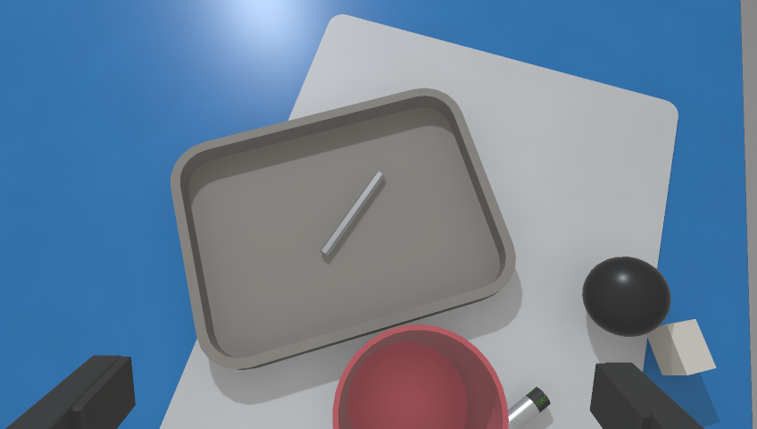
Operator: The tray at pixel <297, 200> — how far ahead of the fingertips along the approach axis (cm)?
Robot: 30.4
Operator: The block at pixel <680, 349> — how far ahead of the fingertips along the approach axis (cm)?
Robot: 21.8
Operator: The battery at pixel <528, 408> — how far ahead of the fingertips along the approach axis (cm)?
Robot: 21.3
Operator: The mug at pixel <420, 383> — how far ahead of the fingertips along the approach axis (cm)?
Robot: 23.1
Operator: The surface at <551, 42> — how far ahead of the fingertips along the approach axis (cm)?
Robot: 38.8
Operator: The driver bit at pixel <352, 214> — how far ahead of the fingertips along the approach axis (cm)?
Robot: 29.1
